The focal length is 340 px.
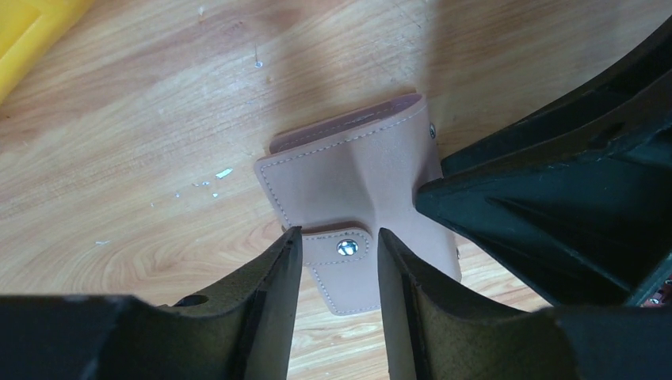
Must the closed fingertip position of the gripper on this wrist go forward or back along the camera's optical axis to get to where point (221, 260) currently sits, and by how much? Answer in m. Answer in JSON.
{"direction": "forward", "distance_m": 0.040}

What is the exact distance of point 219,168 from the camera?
16.2 cm

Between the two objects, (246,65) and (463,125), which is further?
(463,125)

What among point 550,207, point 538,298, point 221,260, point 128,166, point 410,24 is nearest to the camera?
point 550,207

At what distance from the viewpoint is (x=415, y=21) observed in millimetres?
136

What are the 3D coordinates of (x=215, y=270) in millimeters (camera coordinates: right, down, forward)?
(-72, 43, 193)

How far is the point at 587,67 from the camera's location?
150 millimetres

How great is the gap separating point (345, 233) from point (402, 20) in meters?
0.093

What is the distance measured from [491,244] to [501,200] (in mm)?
22

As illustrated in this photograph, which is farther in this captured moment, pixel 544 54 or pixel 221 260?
pixel 221 260

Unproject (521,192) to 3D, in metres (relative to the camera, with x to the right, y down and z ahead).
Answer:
(0.060, 0.000, 0.114)

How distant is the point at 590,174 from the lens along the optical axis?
96 millimetres

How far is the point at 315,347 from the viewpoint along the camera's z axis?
234mm

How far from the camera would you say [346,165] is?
0.475 ft

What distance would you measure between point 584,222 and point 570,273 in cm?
2.2

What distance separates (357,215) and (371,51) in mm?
71

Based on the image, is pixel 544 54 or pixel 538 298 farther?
pixel 538 298

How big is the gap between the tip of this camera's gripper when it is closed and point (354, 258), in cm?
2.4

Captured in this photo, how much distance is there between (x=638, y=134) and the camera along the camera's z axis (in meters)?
0.077

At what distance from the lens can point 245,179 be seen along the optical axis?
6.52 inches

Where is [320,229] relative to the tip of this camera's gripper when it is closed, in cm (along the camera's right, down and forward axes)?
(-0.9, 0.0, 1.1)

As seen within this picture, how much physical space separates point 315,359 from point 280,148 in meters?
0.162

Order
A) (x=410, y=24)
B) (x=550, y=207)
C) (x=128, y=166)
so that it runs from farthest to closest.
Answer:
(x=128, y=166) → (x=410, y=24) → (x=550, y=207)

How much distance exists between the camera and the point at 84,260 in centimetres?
18.3

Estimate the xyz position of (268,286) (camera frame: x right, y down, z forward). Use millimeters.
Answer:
(-18, 23, 83)

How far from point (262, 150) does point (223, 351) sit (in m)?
0.116

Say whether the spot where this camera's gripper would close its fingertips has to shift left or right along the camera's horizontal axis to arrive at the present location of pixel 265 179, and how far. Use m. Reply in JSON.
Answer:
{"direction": "left", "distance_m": 0.032}
